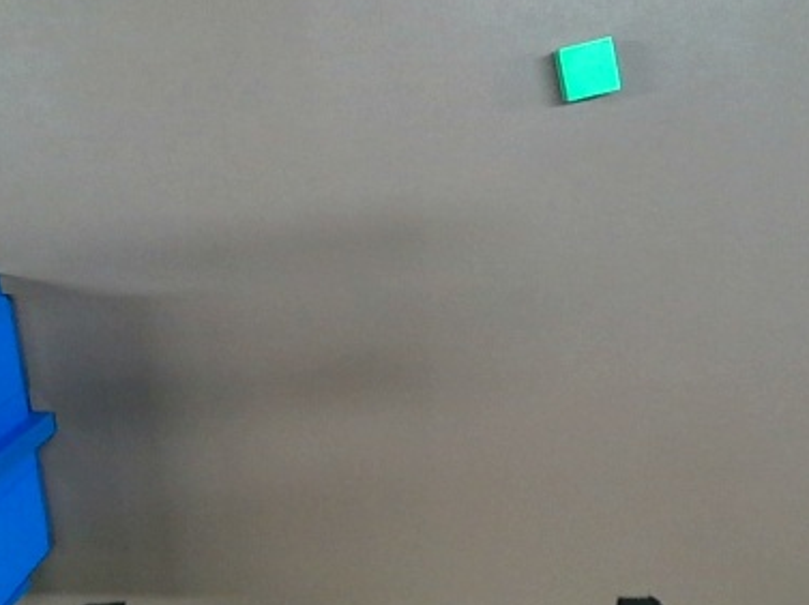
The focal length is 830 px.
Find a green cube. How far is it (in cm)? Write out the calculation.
Pixel: (586, 67)
Edges: (559, 76), (616, 63)
Size in pixels = √((616 − 559)² + (76 − 63)²) = 58 px
True size ≈ 3.8 cm
Depth = focal length × true size ÷ size in pixels = 830 × 3.8 ÷ 58 = 54.4 cm
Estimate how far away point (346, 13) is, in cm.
57.6
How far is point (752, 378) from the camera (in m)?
0.627
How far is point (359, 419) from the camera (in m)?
0.657
